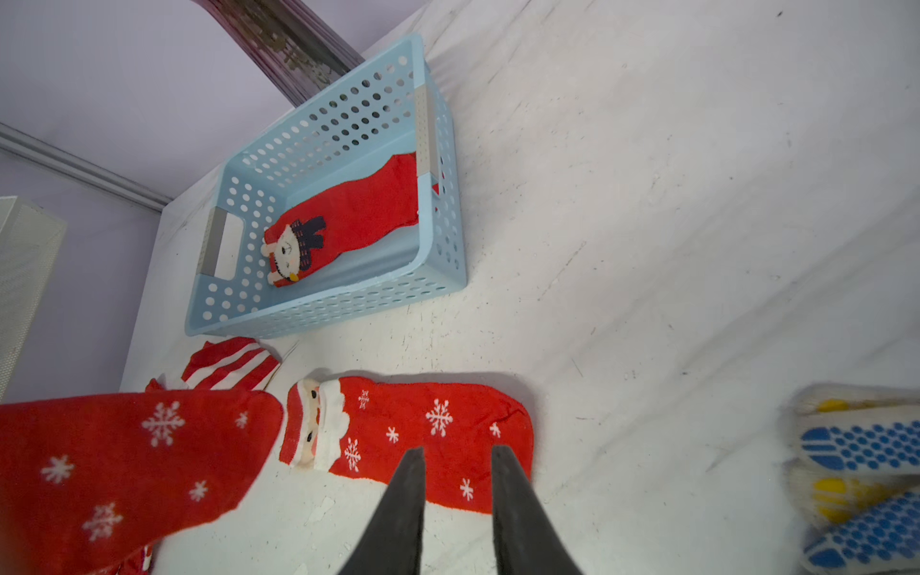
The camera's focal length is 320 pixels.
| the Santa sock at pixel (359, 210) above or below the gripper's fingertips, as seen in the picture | Above |
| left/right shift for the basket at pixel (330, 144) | Left: 15.0 cm |
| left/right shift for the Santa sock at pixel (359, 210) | Left: 10.5 cm |
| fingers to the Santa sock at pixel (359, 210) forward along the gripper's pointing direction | 28.1 cm |
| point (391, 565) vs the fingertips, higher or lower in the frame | Lower |
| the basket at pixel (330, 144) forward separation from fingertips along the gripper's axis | 34.8 cm |
